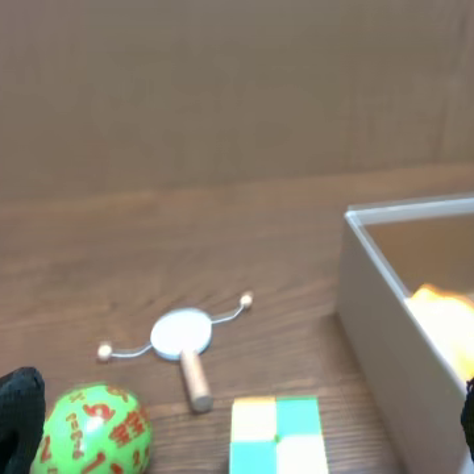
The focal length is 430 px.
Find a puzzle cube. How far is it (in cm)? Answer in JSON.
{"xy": [277, 447], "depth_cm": 22.6}
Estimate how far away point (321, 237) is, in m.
0.494
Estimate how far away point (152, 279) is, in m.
0.435
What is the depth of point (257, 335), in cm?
36.5
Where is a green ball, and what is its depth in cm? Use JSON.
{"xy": [99, 432], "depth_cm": 22.3}
